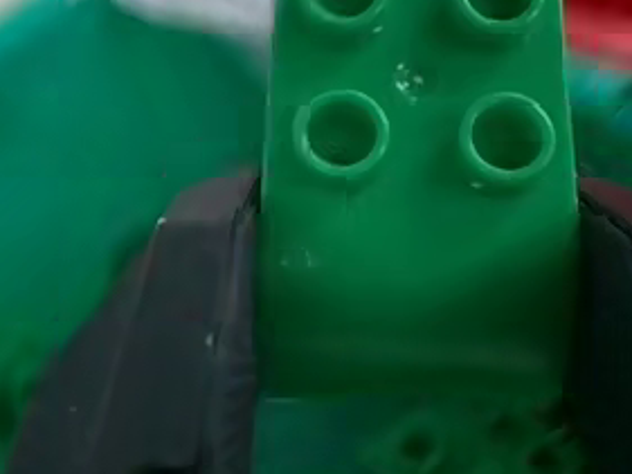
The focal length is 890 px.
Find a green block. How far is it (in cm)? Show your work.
Position in the image: (419, 176)
Edge pixels: (266, 144), (572, 151)
Size in the image = √((572 - 266)² + (151 - 144)²) = 306 px
Physical size ≈ 3.0 cm
Distance = focal length · physical size / size in the image = 890 · 3.0 / 306 = 8.7 cm
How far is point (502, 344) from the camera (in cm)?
8.3
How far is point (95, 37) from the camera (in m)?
0.182
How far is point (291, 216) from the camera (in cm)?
8.4
